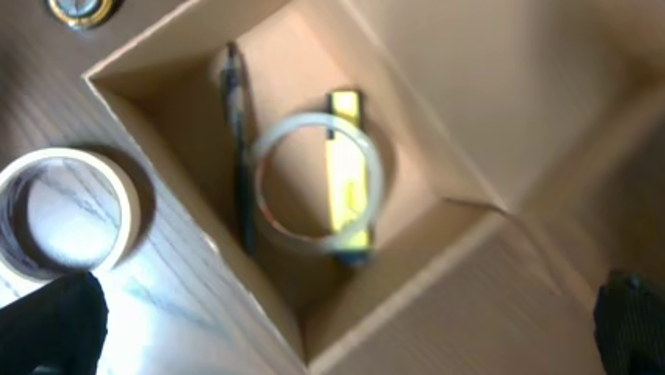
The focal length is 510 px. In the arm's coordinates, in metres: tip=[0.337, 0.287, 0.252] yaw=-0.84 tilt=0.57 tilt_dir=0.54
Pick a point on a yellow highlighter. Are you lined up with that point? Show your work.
Yellow highlighter: pixel (344, 157)
Going straight down, the gripper lands at: (300, 221)
Gap right in the image ≈ 0.029 m
Gap up in the image ≈ 0.044 m
Image right, in the arm's axes = (cos(yaw), sin(yaw)) = (cos(-0.84), sin(-0.84)) = (0.667, -0.745)
Image up, in the arm's axes = (-sin(yaw), cos(yaw)) = (0.745, 0.667)
Move = gap right × image right + gap up × image up = 0.029 × (0.667, -0.745) + 0.044 × (0.745, 0.667) = (0.052, 0.008) m
New position = tip + move = (0.337, 0.287) + (0.052, 0.008) = (0.389, 0.295) m
Distance to move = √(0.052² + 0.008²) = 0.053 m
Lined up (within 0.02 m)? 0.053 ≥ 0.02, so no
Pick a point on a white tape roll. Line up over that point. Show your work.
White tape roll: pixel (22, 269)
Going straight down, the gripper lands at: (300, 221)
Gap right in the image ≈ -0.176 m
Gap up in the image ≈ -0.030 m
Image right, in the arm's axes = (cos(yaw), sin(yaw)) = (cos(-0.84), sin(-0.84)) = (0.667, -0.745)
Image up, in the arm's axes = (-sin(yaw), cos(yaw)) = (0.745, 0.667)
Move = gap right × image right + gap up × image up = -0.176 × (0.667, -0.745) + (-0.030) × (0.745, 0.667) = (-0.140, 0.111) m
New position = tip + move = (0.337, 0.287) + (-0.140, 0.111) = (0.197, 0.398) m
Distance to move = √((-0.140)² + 0.111²) = 0.179 m
Lined up before the move (within 0.02 m)? 0.179 ≥ 0.02, so no
